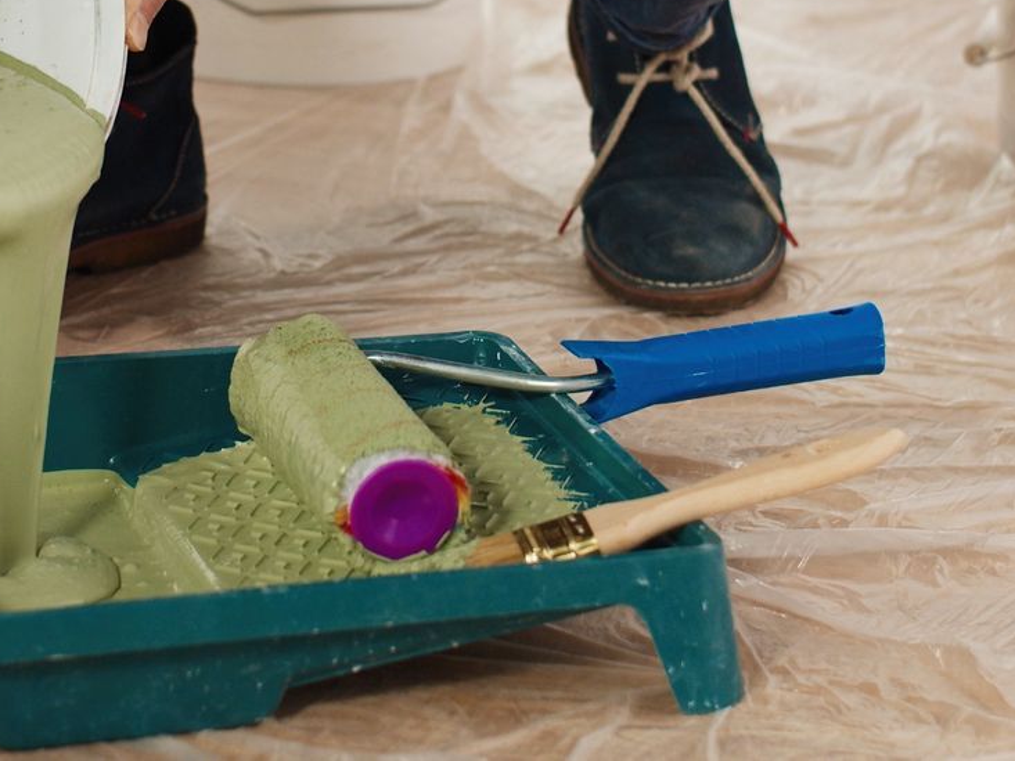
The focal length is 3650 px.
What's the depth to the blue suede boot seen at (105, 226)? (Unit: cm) 194.8cm
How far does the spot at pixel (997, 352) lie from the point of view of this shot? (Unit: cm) 194.9cm
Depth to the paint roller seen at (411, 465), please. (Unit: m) 1.571m
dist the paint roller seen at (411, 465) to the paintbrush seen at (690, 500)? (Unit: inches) 4.7in
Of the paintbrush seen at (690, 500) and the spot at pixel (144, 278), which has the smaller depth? The paintbrush seen at (690, 500)
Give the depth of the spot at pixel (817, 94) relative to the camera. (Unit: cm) 233.0cm
